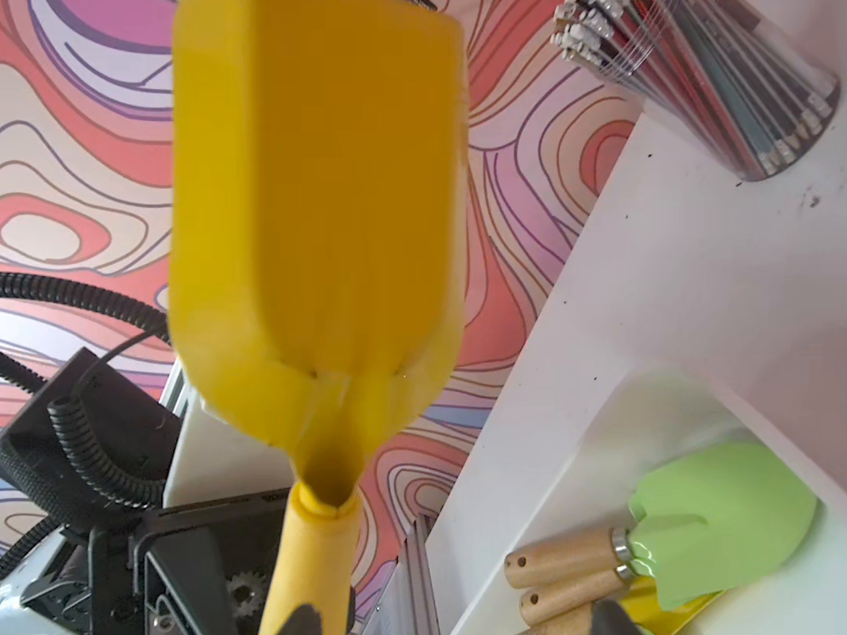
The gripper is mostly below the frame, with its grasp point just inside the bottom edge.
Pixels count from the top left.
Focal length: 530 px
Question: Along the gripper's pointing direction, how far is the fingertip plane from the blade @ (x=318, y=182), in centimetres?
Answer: Approx. 3.9 centimetres.

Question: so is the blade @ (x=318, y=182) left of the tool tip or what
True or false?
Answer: True.

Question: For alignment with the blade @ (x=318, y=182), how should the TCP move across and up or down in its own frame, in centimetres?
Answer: Left 2.6 centimetres / up 6.6 centimetres.

